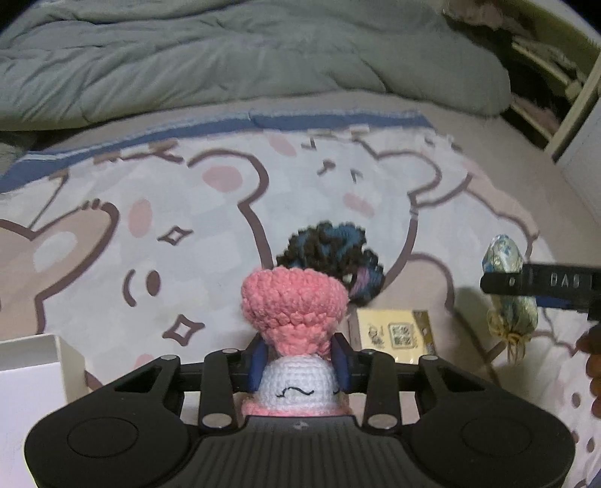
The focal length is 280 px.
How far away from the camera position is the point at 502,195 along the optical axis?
40.2 centimetres

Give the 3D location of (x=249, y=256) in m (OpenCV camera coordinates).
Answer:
(-0.047, -0.016, 0.261)

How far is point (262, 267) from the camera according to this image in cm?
25.8

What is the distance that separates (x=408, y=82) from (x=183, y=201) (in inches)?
26.43

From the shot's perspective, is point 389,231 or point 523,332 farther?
point 389,231

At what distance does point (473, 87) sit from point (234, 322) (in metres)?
1.020

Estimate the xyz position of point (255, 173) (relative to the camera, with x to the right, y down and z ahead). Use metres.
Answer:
(-0.053, -0.122, 0.319)

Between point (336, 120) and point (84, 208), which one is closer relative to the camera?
point (84, 208)

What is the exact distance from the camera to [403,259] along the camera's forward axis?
11.84 inches

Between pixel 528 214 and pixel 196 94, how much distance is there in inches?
25.51

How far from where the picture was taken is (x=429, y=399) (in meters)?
0.076

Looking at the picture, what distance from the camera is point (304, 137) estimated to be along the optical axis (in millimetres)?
376

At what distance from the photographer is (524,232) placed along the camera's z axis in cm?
37.0

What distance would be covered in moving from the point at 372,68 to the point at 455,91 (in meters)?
0.335

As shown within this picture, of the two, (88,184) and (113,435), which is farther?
(88,184)

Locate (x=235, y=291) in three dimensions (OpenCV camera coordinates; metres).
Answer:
(-0.056, 0.015, 0.240)

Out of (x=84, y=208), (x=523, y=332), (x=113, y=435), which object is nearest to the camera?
(x=113, y=435)

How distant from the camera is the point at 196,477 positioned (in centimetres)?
4.1

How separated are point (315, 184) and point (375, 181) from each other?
9.2 cm

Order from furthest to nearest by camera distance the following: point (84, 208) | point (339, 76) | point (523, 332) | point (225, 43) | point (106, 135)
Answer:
1. point (339, 76)
2. point (225, 43)
3. point (106, 135)
4. point (84, 208)
5. point (523, 332)

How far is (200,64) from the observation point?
1.274 ft

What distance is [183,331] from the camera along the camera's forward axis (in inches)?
8.32

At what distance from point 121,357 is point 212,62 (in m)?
0.508
